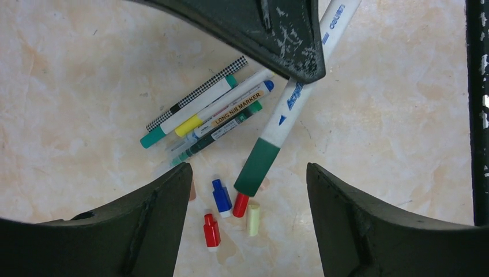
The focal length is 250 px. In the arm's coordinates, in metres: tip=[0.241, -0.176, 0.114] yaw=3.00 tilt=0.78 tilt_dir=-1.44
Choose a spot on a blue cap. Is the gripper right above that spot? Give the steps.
Blue cap: pixel (221, 195)
Spot straight below the gripper: (248, 170)
Offset right in the image ≈ -0.051 m
Offset up in the image ≈ -0.053 m
Image right, in the arm's axes = (cos(yaw), sin(yaw)) = (cos(3.00), sin(3.00)) = (-0.990, 0.141)
Image up, in the arm's axes = (-sin(yaw), cos(yaw)) = (-0.141, -0.990)
Move = offset right × image right + offset up × image up = -0.051 × (-0.990, 0.141) + (-0.053) × (-0.141, -0.990) = (0.058, 0.045) m
Target = tip + move = (0.241, -0.176) + (0.058, 0.045) = (0.299, -0.131) m
Length of the move = √(0.058² + 0.045²) = 0.073 m
Lined up (within 0.02 m)? 0.073 ≥ 0.02, so no
